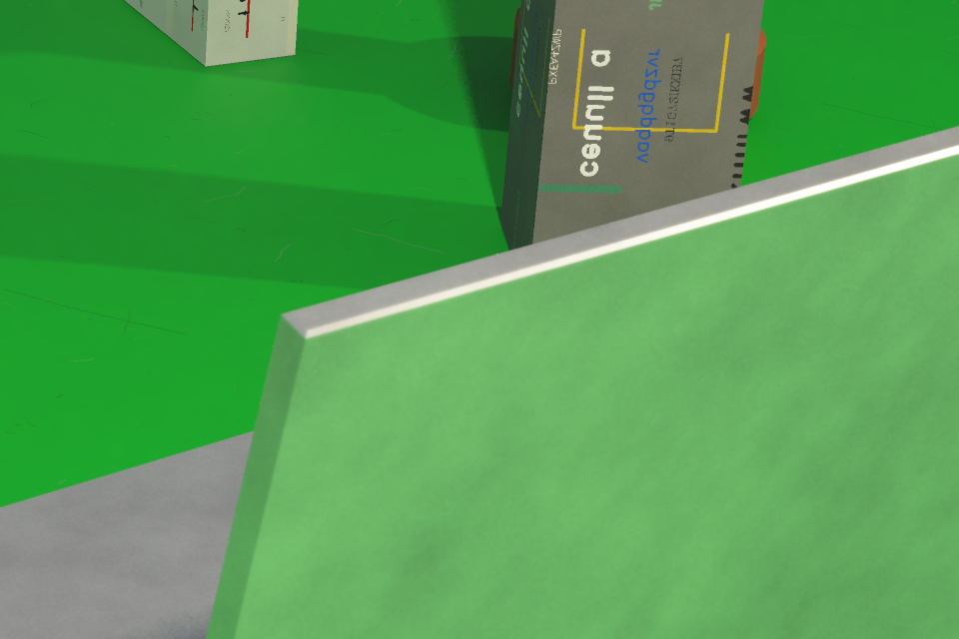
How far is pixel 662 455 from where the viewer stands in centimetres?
71.5

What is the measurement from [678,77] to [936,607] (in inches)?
12.74

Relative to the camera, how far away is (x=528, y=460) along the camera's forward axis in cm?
68.3

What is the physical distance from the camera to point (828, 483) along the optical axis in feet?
2.525

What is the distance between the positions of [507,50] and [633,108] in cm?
25.5

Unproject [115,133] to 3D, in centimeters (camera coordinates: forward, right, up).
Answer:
(126.2, -13.9, 7.1)

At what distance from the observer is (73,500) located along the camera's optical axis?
0.978 metres

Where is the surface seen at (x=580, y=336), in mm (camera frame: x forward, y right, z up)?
(668, 21, -4)

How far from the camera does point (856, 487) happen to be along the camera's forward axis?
2.557 feet

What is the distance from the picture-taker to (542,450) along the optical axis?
0.684 meters

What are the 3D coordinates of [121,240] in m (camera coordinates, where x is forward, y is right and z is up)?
(1.175, -0.128, 0.028)

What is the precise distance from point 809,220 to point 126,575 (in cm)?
31.3

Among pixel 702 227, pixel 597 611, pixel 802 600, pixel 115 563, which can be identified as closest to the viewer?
pixel 702 227

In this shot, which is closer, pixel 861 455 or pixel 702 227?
pixel 702 227

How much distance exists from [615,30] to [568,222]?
72 mm

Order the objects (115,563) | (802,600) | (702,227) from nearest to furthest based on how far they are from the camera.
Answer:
1. (702,227)
2. (802,600)
3. (115,563)

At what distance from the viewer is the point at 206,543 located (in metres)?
0.962

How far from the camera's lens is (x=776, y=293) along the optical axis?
2.314 feet

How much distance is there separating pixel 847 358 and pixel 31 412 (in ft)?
1.262

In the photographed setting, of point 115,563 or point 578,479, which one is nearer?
point 578,479

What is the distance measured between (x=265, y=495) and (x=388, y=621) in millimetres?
64

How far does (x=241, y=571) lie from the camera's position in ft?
2.119

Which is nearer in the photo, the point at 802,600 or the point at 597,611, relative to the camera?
the point at 597,611
